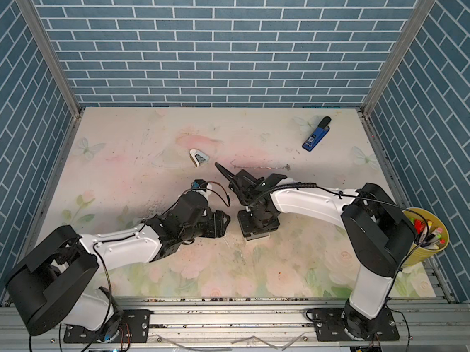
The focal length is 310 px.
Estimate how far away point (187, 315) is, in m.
0.777
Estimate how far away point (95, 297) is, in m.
0.587
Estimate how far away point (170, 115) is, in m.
1.225
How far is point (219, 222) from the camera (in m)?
0.783
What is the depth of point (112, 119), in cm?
121.3
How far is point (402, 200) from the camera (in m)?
1.042
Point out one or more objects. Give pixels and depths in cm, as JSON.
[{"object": "blue black stapler", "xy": [313, 141], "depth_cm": 110.3}, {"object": "aluminium front rail", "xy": [281, 322], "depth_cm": 76.8}]
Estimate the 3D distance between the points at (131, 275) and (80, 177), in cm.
38.9
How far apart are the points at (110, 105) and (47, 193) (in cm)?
41.6
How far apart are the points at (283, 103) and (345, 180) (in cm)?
39.8
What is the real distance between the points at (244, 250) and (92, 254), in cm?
52.0
